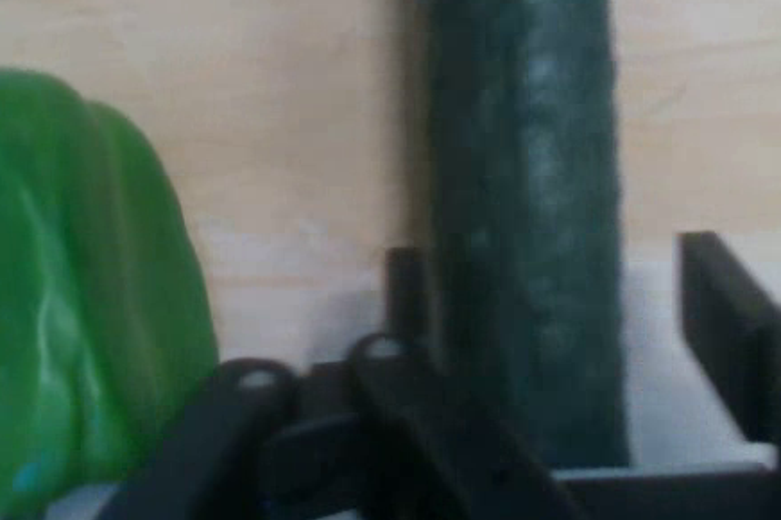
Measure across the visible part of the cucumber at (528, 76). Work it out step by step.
Actual size ≈ 3.1 cm
Edges: (427, 81), (615, 73)
Size in the image = √((615 - 427)² + (81 - 73)²) = 188 px
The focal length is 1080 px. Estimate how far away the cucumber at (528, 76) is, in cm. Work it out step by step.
Depth = focal length × actual size / size in the image = 1080 × 3.1 / 188 = 17.8 cm
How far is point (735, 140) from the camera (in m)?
0.228
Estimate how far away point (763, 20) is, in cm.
23.2
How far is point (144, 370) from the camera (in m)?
0.188
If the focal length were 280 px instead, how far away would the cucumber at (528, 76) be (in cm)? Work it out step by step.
Depth = focal length × actual size / size in the image = 280 × 3.1 / 188 = 4.6 cm
